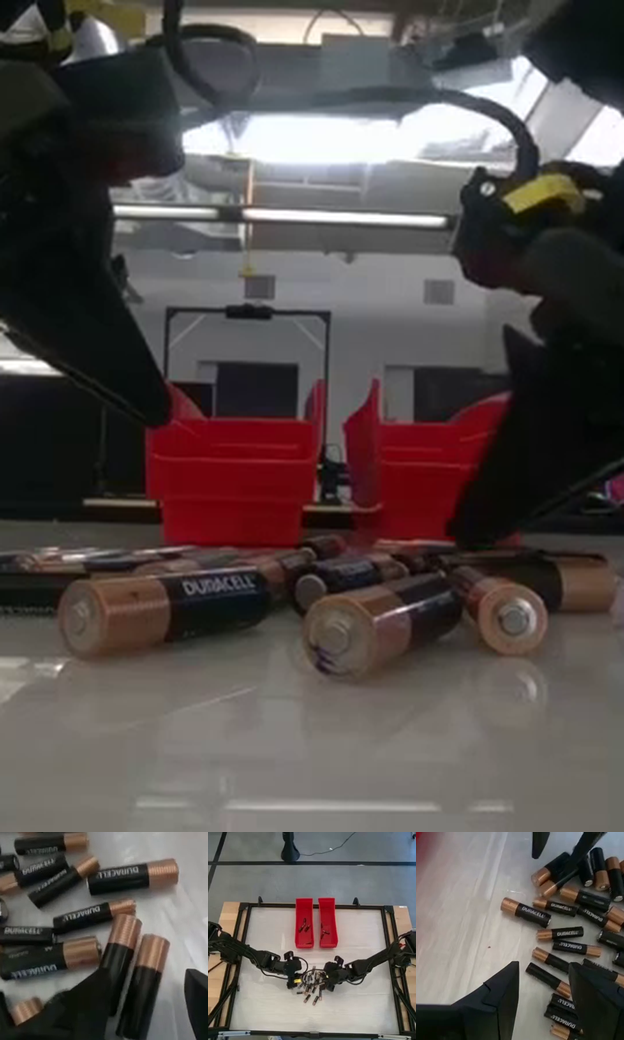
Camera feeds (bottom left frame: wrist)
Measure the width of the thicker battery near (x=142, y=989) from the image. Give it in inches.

The thicker battery near (x=142, y=989) is roughly 0.5 inches across.

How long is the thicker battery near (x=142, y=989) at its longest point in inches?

Judging from the image, the thicker battery near (x=142, y=989) is about 1.9 inches long.

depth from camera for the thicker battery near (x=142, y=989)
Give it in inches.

The thicker battery near (x=142, y=989) appears at a camera distance of 4.3 inches.

